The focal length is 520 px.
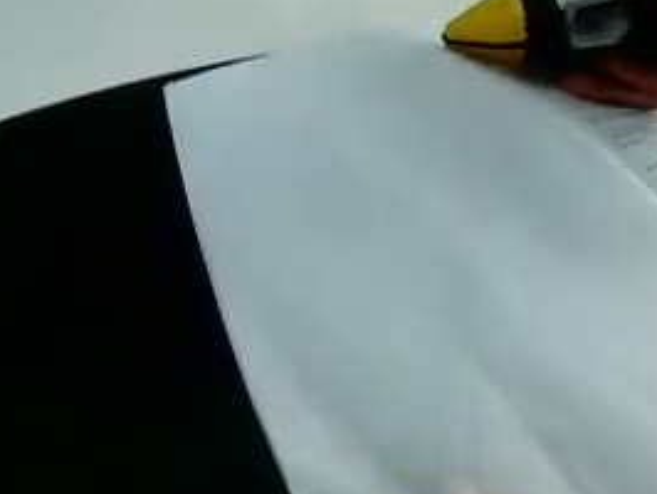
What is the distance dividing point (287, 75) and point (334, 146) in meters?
0.07

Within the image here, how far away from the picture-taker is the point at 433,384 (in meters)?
0.14

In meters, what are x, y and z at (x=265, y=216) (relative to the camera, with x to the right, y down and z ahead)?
(-0.024, -0.012, 0.196)

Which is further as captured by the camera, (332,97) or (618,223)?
(332,97)

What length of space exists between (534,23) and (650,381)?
0.666 feet

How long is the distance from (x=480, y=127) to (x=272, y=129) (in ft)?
0.32

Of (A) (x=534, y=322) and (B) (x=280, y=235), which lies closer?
(A) (x=534, y=322)

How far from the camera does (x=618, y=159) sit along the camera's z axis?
218 millimetres

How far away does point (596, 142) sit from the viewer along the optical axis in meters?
0.23

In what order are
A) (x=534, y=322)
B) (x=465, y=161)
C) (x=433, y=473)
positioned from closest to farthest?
(x=433, y=473) < (x=534, y=322) < (x=465, y=161)

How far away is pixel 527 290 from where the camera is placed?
0.552 ft

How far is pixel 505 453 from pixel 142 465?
0.327 ft

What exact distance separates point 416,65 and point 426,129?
0.07 metres

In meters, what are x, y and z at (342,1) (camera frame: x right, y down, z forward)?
(0.005, -0.193, 0.379)

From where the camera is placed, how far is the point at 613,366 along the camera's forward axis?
0.14 m

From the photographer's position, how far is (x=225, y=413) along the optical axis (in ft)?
0.46

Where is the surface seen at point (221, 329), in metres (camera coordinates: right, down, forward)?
(-0.034, 0.025, 0.160)

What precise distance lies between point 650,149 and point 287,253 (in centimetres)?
19.0

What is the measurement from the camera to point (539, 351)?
151mm

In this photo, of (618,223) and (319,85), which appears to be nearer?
(618,223)

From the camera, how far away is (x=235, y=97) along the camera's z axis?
259 mm

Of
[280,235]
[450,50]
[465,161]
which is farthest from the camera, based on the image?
[450,50]

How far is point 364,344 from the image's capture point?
15.6 cm
